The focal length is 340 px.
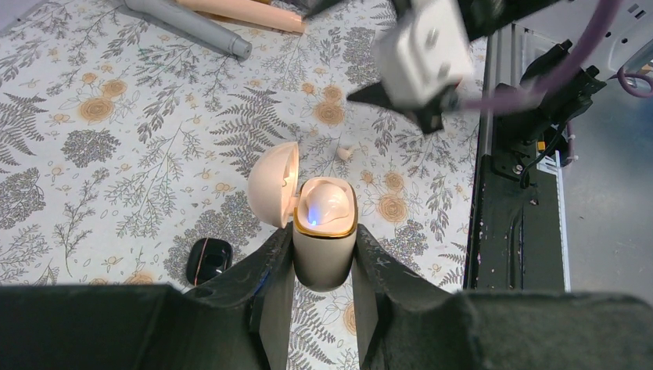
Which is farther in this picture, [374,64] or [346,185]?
[374,64]

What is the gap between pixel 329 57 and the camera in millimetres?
566

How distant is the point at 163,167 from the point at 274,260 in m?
0.372

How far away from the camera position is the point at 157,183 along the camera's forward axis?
0.406 metres

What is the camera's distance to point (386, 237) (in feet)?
1.394

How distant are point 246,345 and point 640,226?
66.3 cm

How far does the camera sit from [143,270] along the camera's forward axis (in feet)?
1.169

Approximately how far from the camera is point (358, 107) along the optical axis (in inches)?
20.58

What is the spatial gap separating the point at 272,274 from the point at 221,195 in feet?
1.132

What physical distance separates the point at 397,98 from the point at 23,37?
56.8 cm

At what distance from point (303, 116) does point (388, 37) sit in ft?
1.035

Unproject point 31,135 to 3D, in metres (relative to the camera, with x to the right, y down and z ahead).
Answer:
(-0.359, -0.060, 0.407)

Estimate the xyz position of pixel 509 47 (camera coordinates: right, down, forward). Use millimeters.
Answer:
(368, -276, 671)

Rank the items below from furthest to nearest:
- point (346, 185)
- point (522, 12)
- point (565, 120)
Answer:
point (565, 120), point (522, 12), point (346, 185)

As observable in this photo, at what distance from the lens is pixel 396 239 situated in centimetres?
42.5

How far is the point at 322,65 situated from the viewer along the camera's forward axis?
55.4 cm

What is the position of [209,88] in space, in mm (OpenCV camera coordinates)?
(-171, -140, 489)

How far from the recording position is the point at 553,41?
2.332 ft

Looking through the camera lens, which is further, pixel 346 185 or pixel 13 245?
pixel 13 245

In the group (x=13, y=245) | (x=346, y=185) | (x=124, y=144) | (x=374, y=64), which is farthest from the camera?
(x=374, y=64)

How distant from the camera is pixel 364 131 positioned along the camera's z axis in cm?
50.2

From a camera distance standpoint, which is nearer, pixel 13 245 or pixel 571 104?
pixel 13 245

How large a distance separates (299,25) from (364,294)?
0.563 meters
